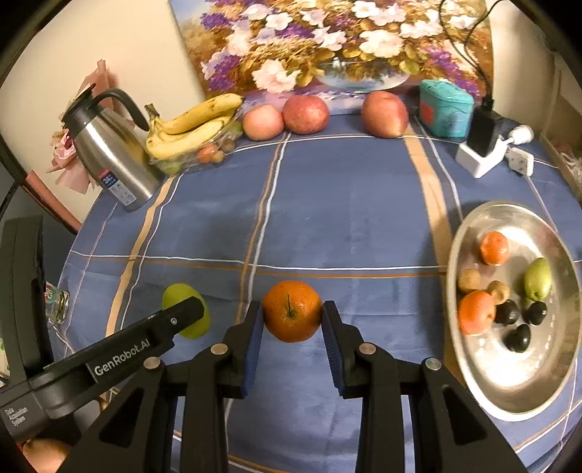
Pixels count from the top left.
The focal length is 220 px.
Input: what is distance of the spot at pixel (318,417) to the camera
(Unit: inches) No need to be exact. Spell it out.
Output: Six inches
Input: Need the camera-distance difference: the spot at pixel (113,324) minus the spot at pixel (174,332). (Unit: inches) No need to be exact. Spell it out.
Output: Five inches
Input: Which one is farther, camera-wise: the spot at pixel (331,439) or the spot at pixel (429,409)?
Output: The spot at pixel (331,439)
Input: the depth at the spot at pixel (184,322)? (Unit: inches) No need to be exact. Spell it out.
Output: Six inches
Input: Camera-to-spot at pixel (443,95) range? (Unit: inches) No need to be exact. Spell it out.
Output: Eight inches
